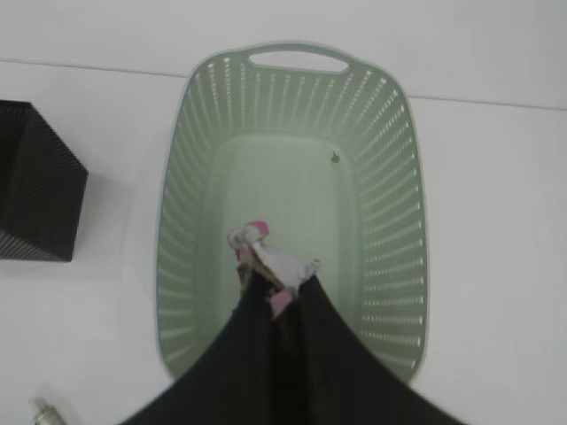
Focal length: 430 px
What's the camera's distance to the surface at column 432, row 369?
Options: 55 cm | 33 cm
Answer: 33 cm
What's the camera's distance to the surface at column 551, row 260?
Options: 37 cm | 59 cm
Answer: 37 cm
What's the camera's distance to the green basket at column 390, row 266?
Options: 63 cm | 30 cm
Answer: 30 cm
What's the camera's distance to the surface at column 181, row 207?
Options: 91 cm | 42 cm | 28 cm | 62 cm
Answer: 28 cm
What's the camera's distance to the surface at column 422, row 195?
Options: 6 cm | 13 cm | 3 cm | 27 cm
Answer: 27 cm
What's the camera's distance to the surface at column 221, row 116?
Options: 34 cm | 16 cm | 8 cm
Answer: 34 cm
Looking at this photo, what's the depth of the surface at column 25, row 234?
Options: 24 cm | 15 cm
Answer: 24 cm
Depth of the surface at column 172, row 37 from the viewer?
Options: 24 cm | 39 cm | 64 cm
Answer: 39 cm
